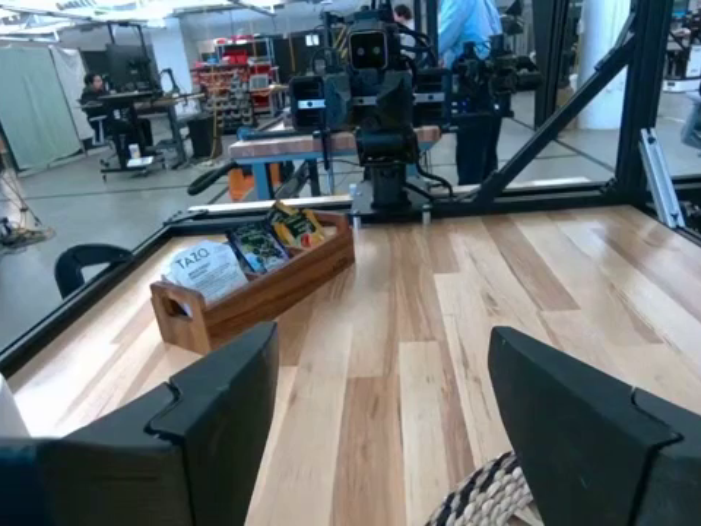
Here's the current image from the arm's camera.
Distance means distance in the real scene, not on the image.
Euclidean pixel 247,38–pixel 681,195: 425.3 cm
pixel 603,414 vs pixel 644,84 nearer camera: pixel 603,414
pixel 681,195 z-depth: 71.5 cm
depth to pixel 691,254: 51.5 cm
depth reading for pixel 40,412: 38.6 cm
pixel 247,38 camera depth: 423.9 cm
